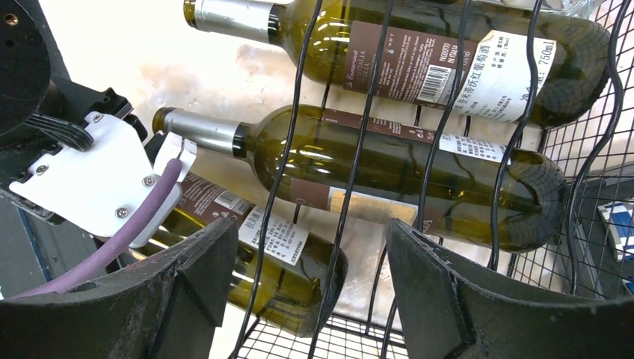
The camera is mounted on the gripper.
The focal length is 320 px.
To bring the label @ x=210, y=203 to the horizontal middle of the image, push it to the right.
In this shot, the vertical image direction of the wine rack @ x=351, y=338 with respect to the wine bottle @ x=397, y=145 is down.
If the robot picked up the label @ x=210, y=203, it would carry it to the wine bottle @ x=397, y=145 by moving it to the right in the frame.
